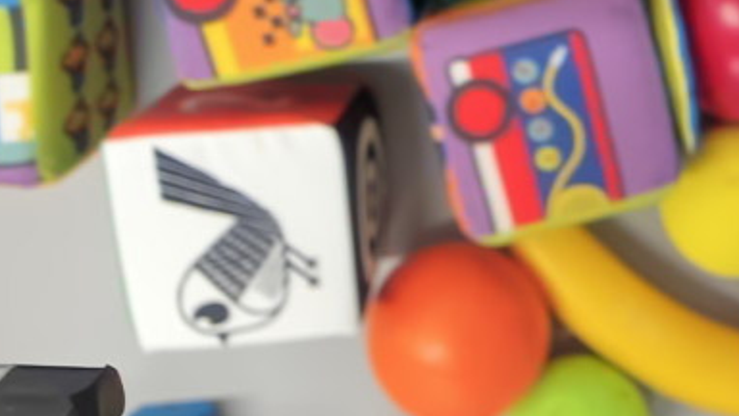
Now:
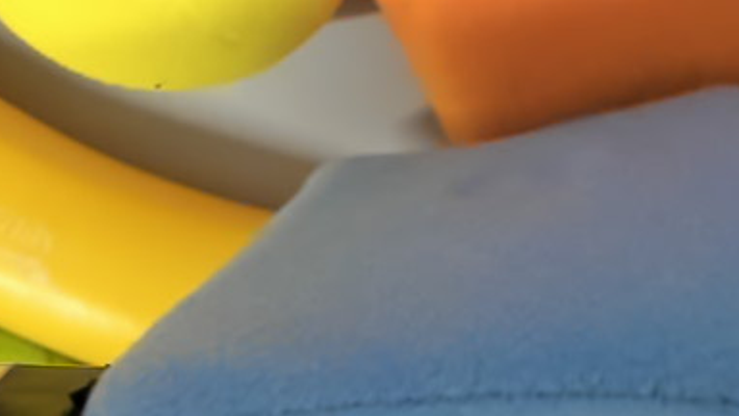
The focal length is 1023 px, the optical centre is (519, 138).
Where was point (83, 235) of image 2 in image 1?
[668, 327]
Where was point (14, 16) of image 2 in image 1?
[702, 248]
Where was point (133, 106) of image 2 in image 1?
[661, 266]
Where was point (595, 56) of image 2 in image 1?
out of view
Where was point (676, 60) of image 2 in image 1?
out of view
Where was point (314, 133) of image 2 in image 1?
[736, 289]
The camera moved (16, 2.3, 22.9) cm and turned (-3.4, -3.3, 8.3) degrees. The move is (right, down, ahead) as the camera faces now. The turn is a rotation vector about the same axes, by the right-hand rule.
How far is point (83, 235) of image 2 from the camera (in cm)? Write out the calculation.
Match in image 1: (668, 327)
Lens distortion: small
With the camera's turn undone = (668, 327) rotated by (3.4, 3.3, -8.3) degrees = (749, 239)
Parallax in x = 749 - 83 = 666 px
Pixels from centre = 749 - 519 = 230 px
Depth = (focal length * move right - pixels from centre * move ahead) / parallax = (1023 * 16 - 230 * 22.9) / 666 = (16368 - 5267) / 666 = 11101 / 666 = 16.7 cm
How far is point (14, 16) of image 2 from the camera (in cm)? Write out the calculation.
Match in image 1: (702, 248)
Lens distortion: small
With the camera's turn undone = (702, 248) rotated by (3.4, 3.3, -8.3) degrees = (772, 156)
Parallax in x = 772 - 14 = 758 px
Pixels from centre = 772 - 519 = 253 px
Depth = (focal length * move right - pixels from centre * move ahead) / parallax = (1023 * 16 - 253 * 22.9) / 758 = (16368 - 5793.7) / 758 = 10574.3 / 758 = 14.0 cm
